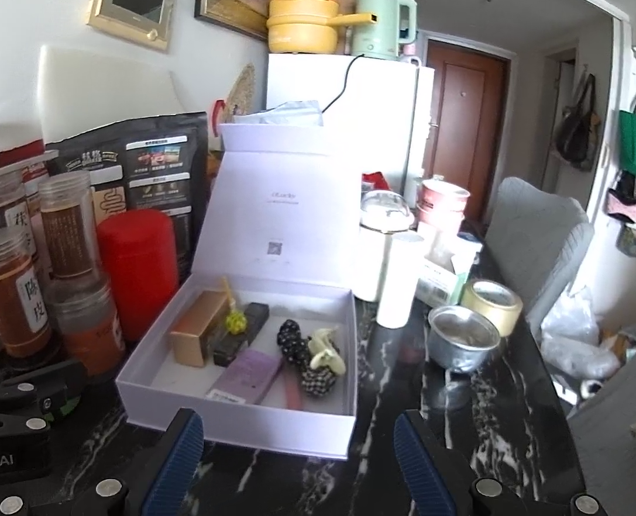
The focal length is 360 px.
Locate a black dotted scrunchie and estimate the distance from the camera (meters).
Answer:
(301, 347), 0.381 meters

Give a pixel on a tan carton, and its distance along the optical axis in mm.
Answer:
[199,329], 375 mm

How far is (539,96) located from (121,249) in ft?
10.865

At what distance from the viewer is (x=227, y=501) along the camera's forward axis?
0.240 meters

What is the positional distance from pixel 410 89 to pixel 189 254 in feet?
2.777

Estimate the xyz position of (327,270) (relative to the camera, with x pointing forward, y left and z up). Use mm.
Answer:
(479, -12, -16)

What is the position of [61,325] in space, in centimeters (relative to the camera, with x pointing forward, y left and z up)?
(30.0, 26.6, -5.9)

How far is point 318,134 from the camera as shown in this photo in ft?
1.755

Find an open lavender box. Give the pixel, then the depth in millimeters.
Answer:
[243, 429], 285 millimeters

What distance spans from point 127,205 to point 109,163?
0.221ft

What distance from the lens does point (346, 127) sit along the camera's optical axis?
1050 mm

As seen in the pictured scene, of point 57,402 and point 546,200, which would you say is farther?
point 546,200

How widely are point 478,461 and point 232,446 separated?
24.7 cm

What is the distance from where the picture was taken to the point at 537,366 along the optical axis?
44.2 cm

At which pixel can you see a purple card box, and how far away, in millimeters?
[248, 376], 356 millimeters

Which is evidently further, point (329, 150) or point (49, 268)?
point (329, 150)

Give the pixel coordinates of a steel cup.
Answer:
[462, 335]

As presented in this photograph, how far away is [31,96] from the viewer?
36.0 cm

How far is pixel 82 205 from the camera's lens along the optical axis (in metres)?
0.299

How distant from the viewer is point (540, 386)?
0.403 meters

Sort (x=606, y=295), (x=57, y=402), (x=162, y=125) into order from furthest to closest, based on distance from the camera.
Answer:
(x=606, y=295), (x=162, y=125), (x=57, y=402)

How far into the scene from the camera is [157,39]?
582mm

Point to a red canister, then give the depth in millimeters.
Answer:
[137, 271], 375 millimeters
